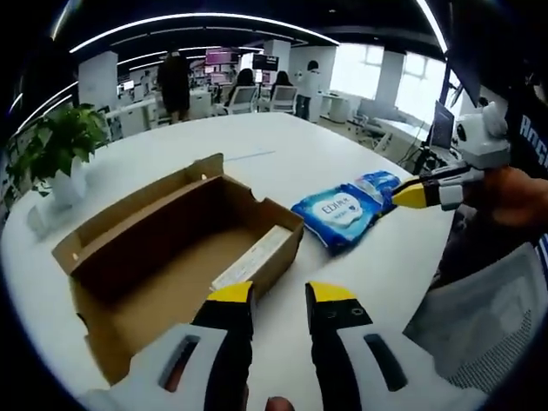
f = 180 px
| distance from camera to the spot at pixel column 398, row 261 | 0.27 m. |
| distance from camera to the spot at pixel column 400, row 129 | 1.63 m. |
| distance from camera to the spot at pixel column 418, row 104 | 3.06 m. |
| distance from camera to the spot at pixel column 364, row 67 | 3.68 m. |
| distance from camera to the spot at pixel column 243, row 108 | 2.44 m. |
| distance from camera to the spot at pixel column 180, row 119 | 2.31 m. |
